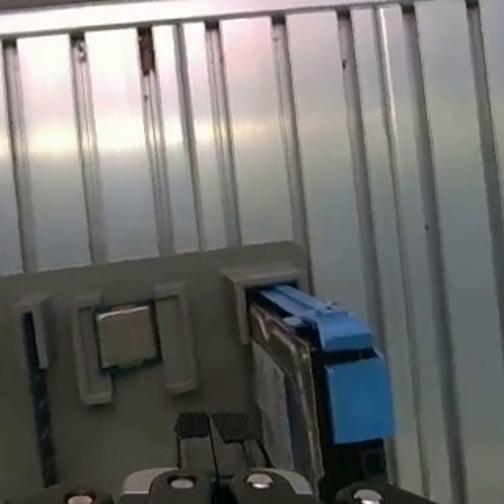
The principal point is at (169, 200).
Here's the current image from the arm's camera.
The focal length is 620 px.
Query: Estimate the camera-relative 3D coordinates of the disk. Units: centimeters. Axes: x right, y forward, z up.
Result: [5.0, 21.0, -6.3]
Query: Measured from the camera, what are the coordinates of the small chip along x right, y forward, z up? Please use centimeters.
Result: [-2.3, 34.5, -7.5]
